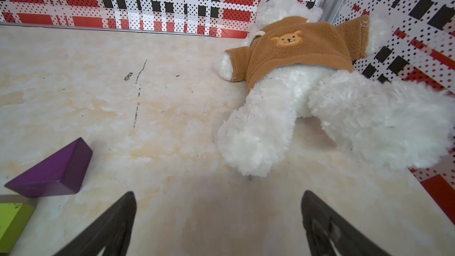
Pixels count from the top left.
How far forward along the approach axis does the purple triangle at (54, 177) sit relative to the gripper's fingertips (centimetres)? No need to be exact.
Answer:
~4 centimetres
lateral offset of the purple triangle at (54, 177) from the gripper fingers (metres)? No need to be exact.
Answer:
left: 0.13 metres
